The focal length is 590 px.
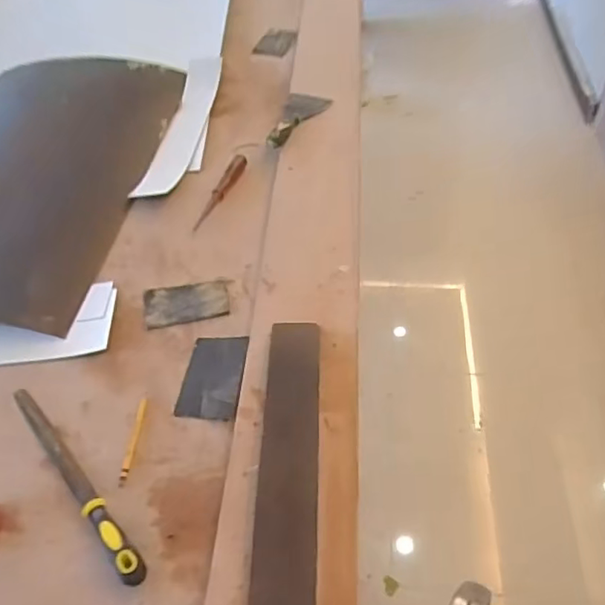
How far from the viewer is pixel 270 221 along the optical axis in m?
0.950

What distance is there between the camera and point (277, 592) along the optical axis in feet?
1.794

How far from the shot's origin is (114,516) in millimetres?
626

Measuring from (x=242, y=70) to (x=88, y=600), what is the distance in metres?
1.118

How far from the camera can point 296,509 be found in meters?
0.594

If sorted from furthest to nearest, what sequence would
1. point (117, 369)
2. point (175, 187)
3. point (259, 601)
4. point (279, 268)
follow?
point (175, 187) → point (279, 268) → point (117, 369) → point (259, 601)

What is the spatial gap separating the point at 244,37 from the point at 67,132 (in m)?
0.529

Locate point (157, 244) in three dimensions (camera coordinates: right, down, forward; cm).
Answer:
(-22.7, -9.2, 92.4)

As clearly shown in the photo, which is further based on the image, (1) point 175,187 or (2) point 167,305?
(1) point 175,187

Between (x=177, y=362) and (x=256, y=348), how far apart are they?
0.356 feet

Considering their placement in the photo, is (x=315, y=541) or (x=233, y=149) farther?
(x=233, y=149)

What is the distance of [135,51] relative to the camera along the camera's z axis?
140.6 centimetres

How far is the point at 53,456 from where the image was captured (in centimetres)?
67.6

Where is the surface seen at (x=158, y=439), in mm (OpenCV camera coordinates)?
(-170, 162, 696)

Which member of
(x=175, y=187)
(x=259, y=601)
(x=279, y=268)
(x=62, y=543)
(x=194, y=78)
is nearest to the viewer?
(x=259, y=601)

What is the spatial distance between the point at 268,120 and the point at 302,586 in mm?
895

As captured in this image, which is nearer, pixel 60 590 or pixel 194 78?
pixel 60 590

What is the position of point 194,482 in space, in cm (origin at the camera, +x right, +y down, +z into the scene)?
(-12.1, 20.1, 65.5)

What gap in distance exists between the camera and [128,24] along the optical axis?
1.499m

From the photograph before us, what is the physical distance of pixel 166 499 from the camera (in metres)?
0.642

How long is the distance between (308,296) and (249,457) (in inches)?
10.30

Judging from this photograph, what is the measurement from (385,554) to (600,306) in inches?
46.56

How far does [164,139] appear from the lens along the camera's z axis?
44.32 inches
